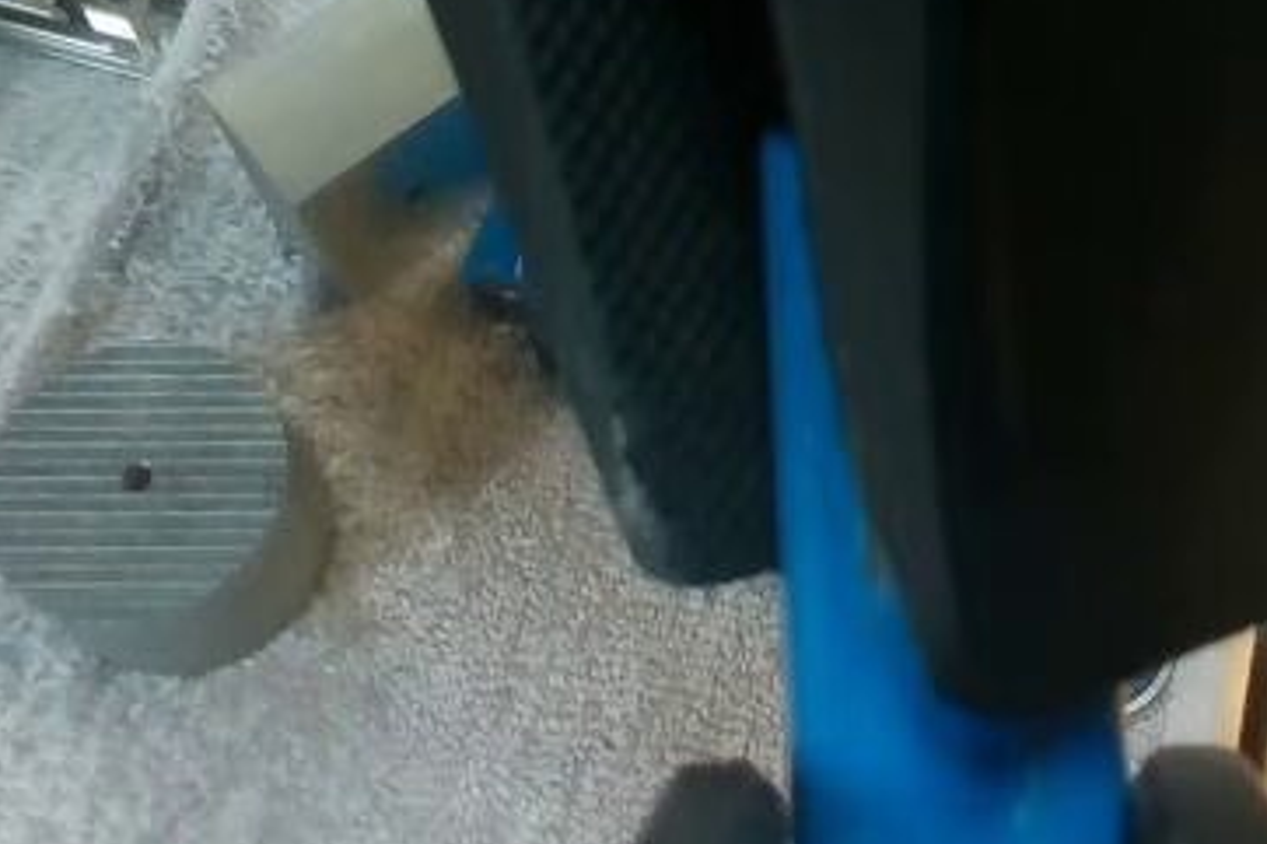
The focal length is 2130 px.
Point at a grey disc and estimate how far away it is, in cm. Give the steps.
Location: (148, 509)
Edge pixels: (33, 392), (284, 621)
Size in the image = √((284 − 33)² + (621 − 392)²) = 340 px
Physical size ≈ 5.6 cm
Distance from the camera = focal length × physical size ÷ size in the image = 2130 × 5.6 ÷ 340 = 35.1 cm
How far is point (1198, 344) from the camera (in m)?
0.09
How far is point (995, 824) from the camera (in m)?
0.09
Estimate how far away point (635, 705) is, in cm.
35.6
